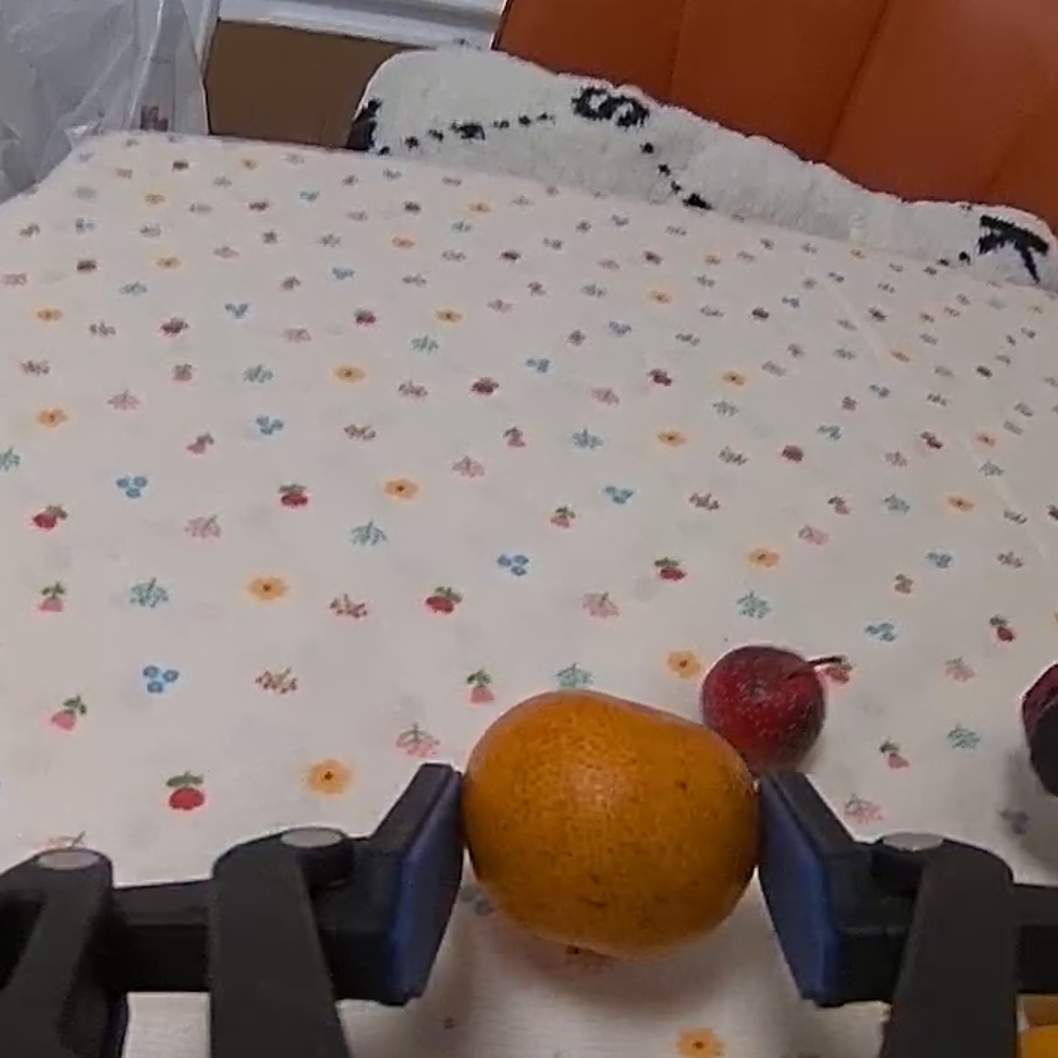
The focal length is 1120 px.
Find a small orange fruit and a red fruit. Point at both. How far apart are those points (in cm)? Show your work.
Small orange fruit: at (608, 820), depth ≈ 13.5 cm
Red fruit: at (765, 705), depth ≈ 21.1 cm
Offset across the image ≈ 2.9 cm
Depth offset = 21.1 − 13.5 = 7.6 cm
Total distance = √(offset across the image² + depth offset²) = √(2.9² + 7.6²) = 8.1 cm
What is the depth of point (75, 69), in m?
1.222
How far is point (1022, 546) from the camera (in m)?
0.308
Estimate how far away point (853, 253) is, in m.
0.458
